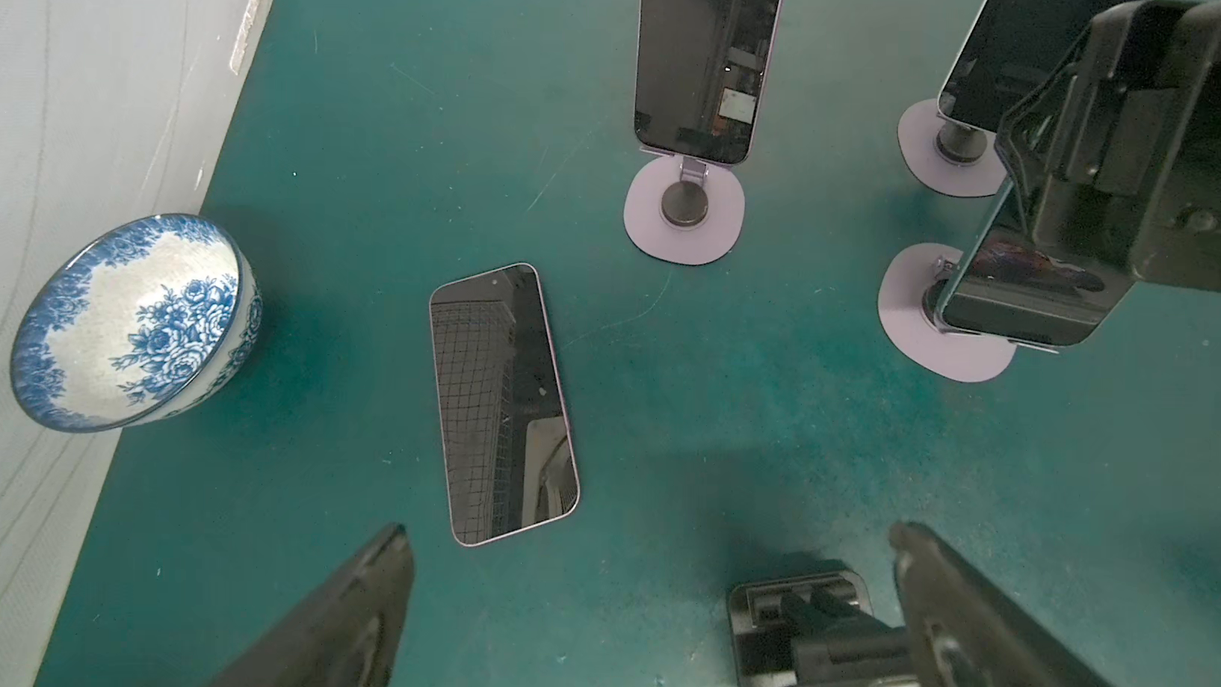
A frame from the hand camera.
I'm curious how wide the phone at (512, 477) is. Measure in centimeters. Don't use digits.

Seven centimetres.

how long is the phone at (512, 477) actually, not in the image
Measure in centimeters. Don't use digits.

Fifteen centimetres.

